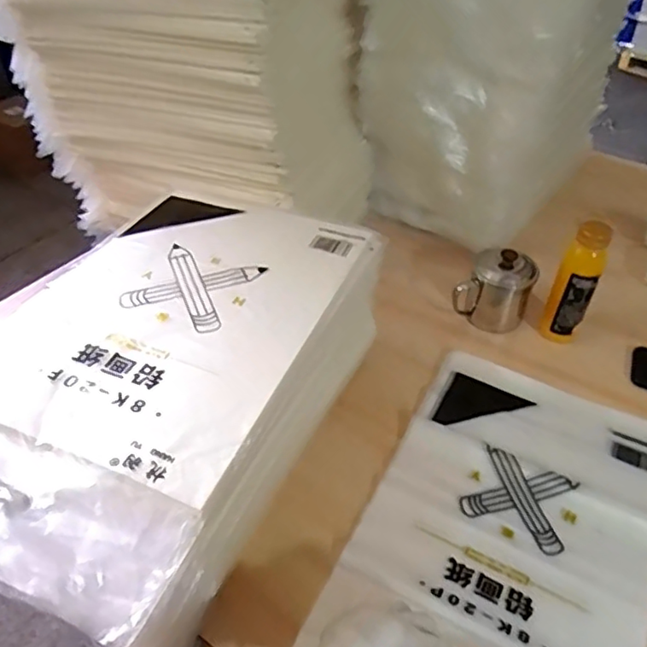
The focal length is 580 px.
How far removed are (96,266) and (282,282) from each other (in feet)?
0.62

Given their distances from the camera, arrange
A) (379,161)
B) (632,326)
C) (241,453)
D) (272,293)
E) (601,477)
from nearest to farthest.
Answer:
(241,453) → (272,293) → (601,477) → (632,326) → (379,161)

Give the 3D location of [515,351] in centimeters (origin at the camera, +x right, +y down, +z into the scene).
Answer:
(26.9, 3.9, 80.9)

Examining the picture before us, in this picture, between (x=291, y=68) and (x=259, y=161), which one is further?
(x=259, y=161)

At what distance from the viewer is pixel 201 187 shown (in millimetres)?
834

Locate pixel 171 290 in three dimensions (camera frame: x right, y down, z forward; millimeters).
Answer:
(-150, -32, 568)

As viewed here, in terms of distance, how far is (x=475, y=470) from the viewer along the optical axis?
0.66 meters

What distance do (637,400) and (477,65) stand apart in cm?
47.5

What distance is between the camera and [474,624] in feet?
1.75

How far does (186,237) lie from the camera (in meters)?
0.63

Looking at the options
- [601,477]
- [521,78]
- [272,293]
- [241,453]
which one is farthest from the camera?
[521,78]

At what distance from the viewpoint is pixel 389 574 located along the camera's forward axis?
1.850 ft

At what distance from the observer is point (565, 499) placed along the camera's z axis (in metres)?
0.63

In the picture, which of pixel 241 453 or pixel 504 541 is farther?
pixel 504 541

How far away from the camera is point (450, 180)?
89.7cm

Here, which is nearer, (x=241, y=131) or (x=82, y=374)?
(x=82, y=374)

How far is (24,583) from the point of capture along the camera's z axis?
362mm

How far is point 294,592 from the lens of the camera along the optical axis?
0.57 metres

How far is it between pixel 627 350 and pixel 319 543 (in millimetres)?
494

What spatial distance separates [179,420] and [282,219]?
0.30 metres

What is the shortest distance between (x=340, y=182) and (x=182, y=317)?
1.382ft

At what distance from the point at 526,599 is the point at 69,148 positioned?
2.842 feet

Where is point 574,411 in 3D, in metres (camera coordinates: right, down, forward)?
(0.314, 0.111, 0.724)
